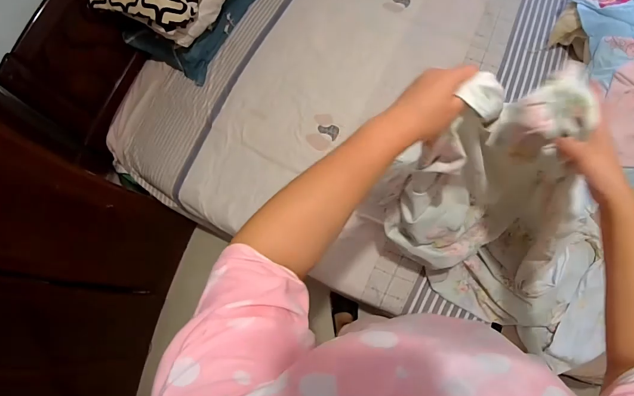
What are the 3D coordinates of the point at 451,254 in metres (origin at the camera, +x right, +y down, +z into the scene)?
(0.308, 0.137, 0.809)

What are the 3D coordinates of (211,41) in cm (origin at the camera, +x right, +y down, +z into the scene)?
(-44.5, -59.3, 132.1)

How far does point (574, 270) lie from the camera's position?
2.845 ft

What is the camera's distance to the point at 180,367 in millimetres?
255

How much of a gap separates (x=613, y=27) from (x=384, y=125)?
0.916 metres

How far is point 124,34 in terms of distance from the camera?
1.287m

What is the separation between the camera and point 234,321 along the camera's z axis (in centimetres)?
29.8

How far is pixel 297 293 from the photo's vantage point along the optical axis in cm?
37.2

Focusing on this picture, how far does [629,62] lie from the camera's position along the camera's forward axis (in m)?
0.692

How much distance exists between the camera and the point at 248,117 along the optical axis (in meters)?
1.299

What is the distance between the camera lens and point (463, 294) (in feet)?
3.146

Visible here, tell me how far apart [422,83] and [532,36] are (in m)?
1.051

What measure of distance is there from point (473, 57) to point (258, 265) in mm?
1109

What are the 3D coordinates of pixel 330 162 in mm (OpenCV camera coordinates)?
(14, -39, 400)

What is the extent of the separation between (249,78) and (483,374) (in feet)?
4.222

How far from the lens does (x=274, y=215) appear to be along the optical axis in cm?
41.6

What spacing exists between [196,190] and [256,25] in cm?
68.6

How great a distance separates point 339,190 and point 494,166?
55.0 cm
